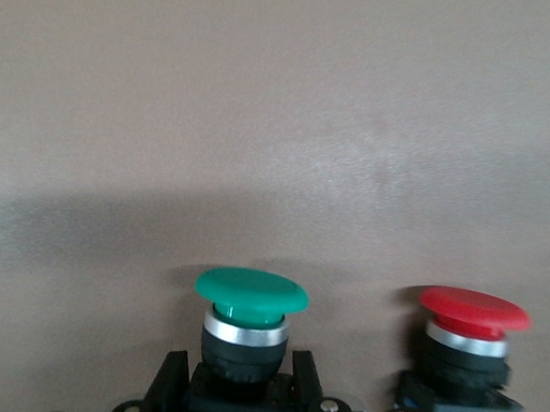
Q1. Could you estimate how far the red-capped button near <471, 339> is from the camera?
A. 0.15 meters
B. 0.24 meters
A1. A

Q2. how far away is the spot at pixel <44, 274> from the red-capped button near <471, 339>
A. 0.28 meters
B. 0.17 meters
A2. B

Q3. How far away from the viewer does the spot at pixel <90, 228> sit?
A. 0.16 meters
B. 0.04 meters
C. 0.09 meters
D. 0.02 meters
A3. A

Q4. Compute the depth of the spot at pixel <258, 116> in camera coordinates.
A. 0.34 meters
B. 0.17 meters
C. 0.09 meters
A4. B

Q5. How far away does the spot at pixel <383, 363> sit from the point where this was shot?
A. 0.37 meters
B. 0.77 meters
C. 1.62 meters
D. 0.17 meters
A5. D

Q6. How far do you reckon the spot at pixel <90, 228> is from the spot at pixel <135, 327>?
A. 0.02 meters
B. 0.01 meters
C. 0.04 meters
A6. C

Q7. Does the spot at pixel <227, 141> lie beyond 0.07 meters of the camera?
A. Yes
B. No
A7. A

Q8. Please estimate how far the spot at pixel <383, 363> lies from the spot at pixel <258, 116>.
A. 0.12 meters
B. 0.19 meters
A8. A

